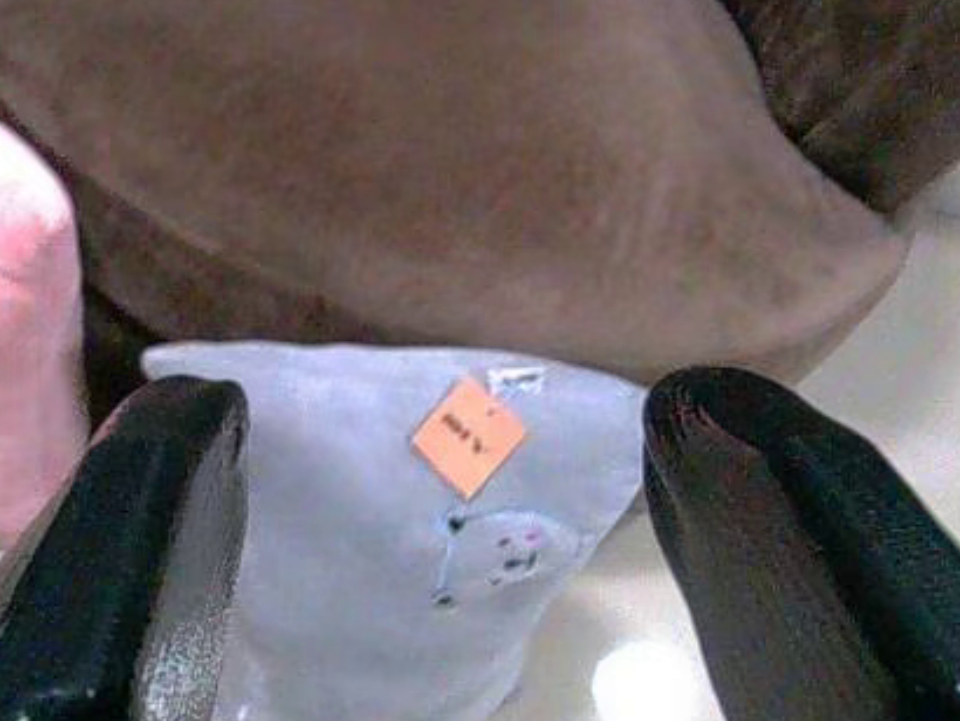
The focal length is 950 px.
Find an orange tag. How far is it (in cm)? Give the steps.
Position in the image: (469, 438)
Edges: (437, 471), (500, 402)
Apparent size = √((500 − 437)² + (471 − 402)²) = 93 px
Actual size ≈ 5.0 cm
Distance from the camera = focal length × actual size / apparent size = 950 × 5.0 / 93 = 51.1 cm
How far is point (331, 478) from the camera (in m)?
0.495
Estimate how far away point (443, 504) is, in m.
0.496
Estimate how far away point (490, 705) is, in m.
0.701
